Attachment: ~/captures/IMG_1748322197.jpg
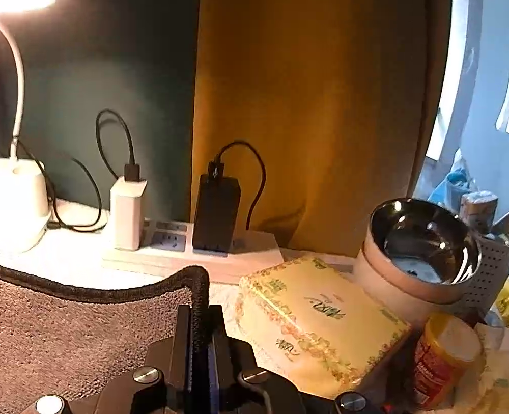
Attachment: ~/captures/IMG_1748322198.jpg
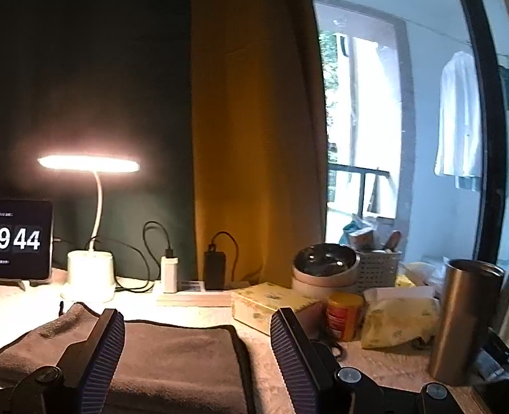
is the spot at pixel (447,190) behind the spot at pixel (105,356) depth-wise Yep
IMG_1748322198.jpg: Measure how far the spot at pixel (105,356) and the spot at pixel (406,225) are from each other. 253.4 centimetres
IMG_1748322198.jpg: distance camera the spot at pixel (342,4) 197.5 centimetres
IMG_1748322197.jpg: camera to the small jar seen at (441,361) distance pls 18.3 centimetres
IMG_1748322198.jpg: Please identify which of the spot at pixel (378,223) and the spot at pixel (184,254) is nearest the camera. The spot at pixel (184,254)
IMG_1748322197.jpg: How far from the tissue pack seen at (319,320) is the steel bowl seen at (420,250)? 14.0 centimetres
